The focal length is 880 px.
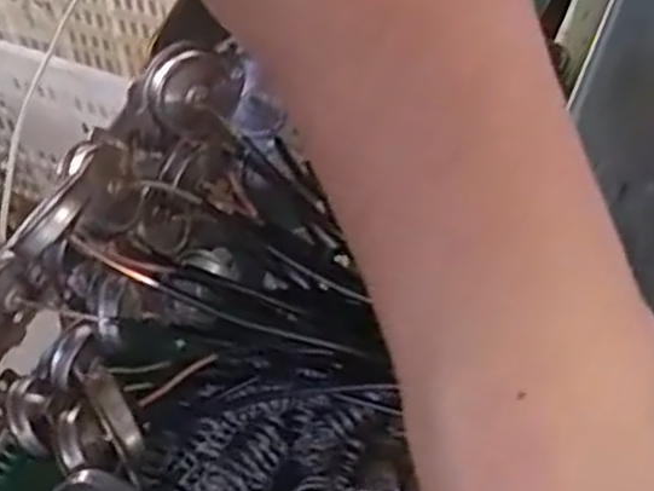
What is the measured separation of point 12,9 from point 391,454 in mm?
923

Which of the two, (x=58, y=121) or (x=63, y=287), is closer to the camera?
(x=63, y=287)

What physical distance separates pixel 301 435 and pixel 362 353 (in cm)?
5.0

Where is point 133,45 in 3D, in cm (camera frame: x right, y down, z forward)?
(-22.9, -23.6, 103.9)

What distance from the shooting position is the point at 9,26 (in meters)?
1.051

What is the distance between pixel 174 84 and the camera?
0.823 ft

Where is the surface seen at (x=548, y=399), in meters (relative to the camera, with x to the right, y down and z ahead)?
(0.038, 0.026, 0.150)

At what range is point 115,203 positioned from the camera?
0.772ft

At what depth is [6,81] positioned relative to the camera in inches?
36.78

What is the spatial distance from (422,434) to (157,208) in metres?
0.146

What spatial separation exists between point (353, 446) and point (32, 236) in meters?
0.120

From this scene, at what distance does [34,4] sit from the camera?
101.8cm

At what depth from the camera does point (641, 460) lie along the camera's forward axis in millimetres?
150

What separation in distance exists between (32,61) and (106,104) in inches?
3.62

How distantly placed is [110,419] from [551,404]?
101 millimetres

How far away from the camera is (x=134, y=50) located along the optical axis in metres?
1.044

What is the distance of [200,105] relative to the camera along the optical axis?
0.249m

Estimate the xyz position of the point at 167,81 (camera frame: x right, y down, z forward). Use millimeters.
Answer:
(-45, -47, 251)

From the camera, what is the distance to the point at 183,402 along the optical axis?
263mm
